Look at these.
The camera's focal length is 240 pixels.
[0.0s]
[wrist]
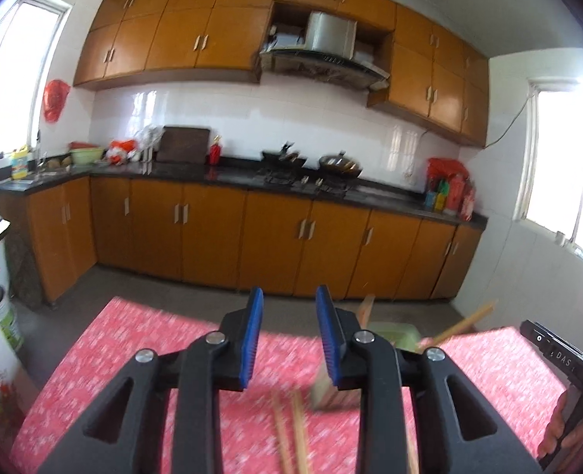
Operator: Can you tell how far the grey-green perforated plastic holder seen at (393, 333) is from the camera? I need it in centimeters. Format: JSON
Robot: {"answer_cm": 30.9}
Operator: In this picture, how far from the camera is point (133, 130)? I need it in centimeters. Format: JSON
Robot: {"answer_cm": 158.9}
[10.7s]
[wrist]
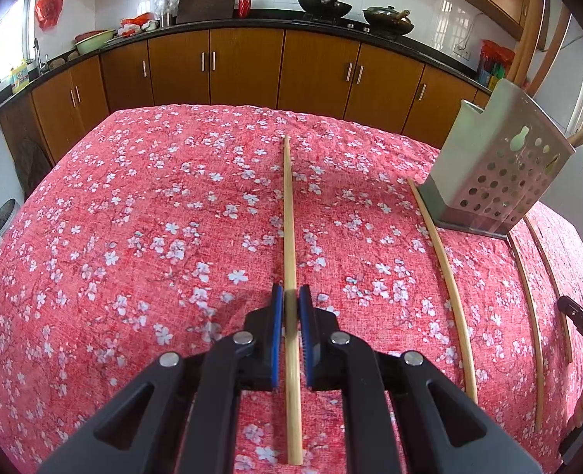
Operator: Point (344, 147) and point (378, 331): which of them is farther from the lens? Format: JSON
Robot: {"answer": "point (344, 147)"}
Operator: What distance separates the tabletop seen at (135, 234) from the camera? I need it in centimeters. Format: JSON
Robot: {"answer_cm": 14.2}
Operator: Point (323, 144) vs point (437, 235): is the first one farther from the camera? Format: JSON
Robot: {"answer": true}
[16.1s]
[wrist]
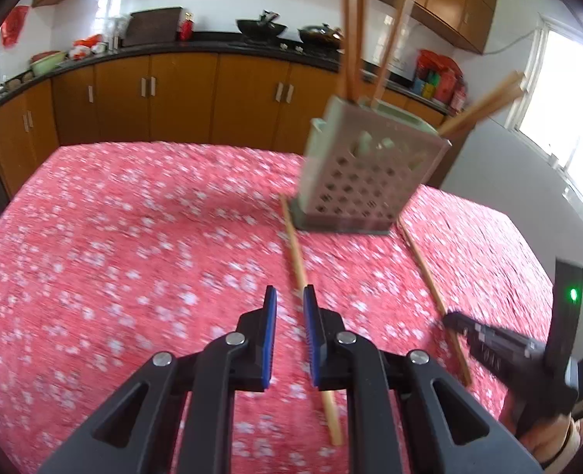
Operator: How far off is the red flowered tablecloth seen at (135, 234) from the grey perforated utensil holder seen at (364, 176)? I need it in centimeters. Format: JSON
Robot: {"answer_cm": 23.1}
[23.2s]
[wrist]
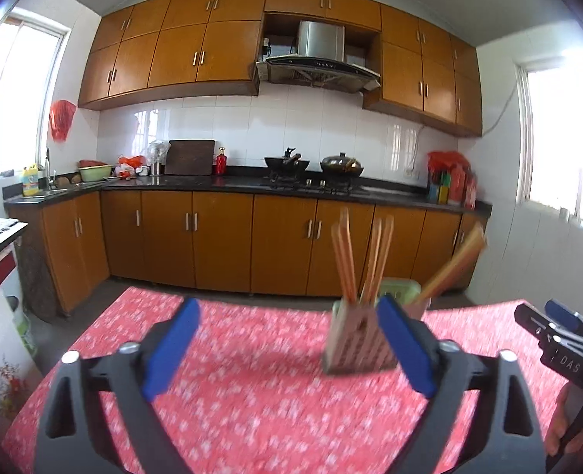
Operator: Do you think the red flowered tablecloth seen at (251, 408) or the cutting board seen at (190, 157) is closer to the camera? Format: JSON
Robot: {"answer": "red flowered tablecloth"}
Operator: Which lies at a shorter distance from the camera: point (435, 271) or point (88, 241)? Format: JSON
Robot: {"answer": "point (88, 241)"}
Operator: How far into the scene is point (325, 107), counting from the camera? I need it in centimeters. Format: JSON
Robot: {"answer_cm": 176.5}
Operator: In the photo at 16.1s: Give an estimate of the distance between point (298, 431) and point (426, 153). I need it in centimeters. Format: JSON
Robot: {"answer_cm": 26.3}
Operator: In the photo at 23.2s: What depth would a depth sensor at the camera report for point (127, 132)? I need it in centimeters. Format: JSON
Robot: {"answer_cm": 168.1}
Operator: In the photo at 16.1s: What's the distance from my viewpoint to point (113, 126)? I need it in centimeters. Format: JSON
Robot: {"answer_cm": 102.0}
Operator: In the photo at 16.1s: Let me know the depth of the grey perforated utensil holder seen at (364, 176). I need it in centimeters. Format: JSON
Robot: {"answer_cm": 21.6}
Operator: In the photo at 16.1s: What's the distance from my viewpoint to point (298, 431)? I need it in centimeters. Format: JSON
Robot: {"answer_cm": 12.1}
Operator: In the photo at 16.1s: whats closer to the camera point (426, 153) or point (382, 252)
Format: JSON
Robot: {"answer": "point (426, 153)"}
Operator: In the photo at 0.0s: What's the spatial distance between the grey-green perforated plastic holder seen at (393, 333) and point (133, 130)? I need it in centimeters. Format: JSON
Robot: {"answer_cm": 226.4}
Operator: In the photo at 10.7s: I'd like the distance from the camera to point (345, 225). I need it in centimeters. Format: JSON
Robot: {"answer_cm": 17.2}
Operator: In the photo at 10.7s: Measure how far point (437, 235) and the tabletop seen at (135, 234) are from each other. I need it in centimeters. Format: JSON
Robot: {"answer_cm": 23.5}
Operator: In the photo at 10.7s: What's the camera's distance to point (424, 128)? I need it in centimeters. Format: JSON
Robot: {"answer_cm": 120.3}
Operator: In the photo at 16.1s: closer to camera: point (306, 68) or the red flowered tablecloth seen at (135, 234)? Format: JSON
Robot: {"answer": "red flowered tablecloth seen at (135, 234)"}
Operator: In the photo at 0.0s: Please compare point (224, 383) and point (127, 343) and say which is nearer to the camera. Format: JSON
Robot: {"answer": "point (224, 383)"}
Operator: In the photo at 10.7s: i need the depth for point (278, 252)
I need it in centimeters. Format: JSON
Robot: {"answer_cm": 15.0}
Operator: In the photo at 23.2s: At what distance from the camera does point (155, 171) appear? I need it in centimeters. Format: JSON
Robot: {"answer_cm": 171.7}
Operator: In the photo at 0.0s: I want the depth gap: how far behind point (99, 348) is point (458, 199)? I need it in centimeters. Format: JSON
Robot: {"answer_cm": 135.6}
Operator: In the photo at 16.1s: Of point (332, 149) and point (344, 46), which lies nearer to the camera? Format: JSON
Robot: {"answer": "point (344, 46)"}
